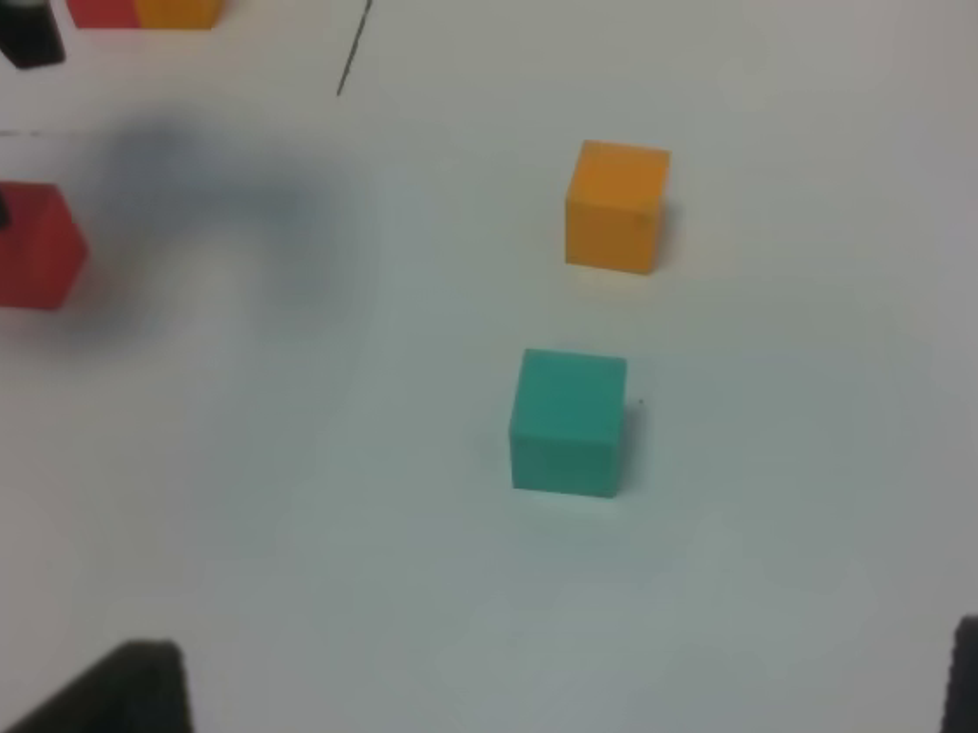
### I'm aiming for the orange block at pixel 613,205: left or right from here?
For the orange block at pixel 613,205, it's right.

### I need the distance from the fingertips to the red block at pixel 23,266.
The fingertips are 41.4 cm from the red block at pixel 23,266.

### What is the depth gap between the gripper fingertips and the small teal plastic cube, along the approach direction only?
26.0 cm forward.

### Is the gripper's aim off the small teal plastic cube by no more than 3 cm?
No

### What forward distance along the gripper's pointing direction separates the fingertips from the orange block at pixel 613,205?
35.9 cm from the fingertips.

